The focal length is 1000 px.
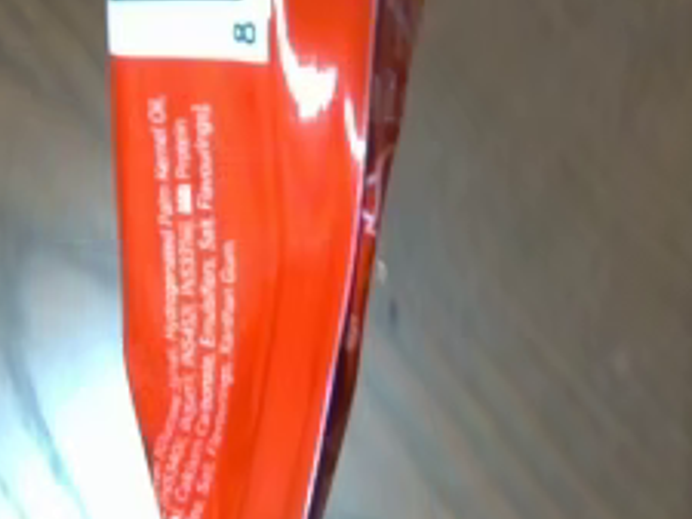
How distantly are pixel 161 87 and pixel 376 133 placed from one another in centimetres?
1.5

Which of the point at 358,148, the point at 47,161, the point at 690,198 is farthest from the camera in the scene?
the point at 47,161

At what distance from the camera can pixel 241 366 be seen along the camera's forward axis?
0.228ft

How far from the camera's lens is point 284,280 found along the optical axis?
2.67 inches

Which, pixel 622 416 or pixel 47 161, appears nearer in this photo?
pixel 622 416

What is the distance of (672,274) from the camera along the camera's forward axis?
0.764 ft

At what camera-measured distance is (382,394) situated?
244 millimetres

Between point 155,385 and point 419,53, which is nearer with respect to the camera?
point 155,385

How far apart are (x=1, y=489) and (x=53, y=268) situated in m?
0.06

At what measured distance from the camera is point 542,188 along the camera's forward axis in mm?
238

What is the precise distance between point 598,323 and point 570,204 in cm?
2.8

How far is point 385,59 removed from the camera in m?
0.07

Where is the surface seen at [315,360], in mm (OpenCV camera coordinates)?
(-2, 7, 68)

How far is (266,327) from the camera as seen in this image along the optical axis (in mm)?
69

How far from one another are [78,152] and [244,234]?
20.5 cm

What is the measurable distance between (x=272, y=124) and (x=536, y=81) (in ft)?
0.60

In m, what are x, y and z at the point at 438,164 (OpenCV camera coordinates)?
(0.021, -0.022, 0.243)

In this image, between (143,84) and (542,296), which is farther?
(542,296)

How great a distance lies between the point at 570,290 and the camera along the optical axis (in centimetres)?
23.7

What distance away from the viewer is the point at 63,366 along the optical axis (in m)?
0.26

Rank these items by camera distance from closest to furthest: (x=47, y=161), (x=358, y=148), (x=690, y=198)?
(x=358, y=148) → (x=690, y=198) → (x=47, y=161)

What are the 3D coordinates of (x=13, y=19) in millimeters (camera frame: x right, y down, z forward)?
(-91, -66, 265)

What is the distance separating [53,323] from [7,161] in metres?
0.05
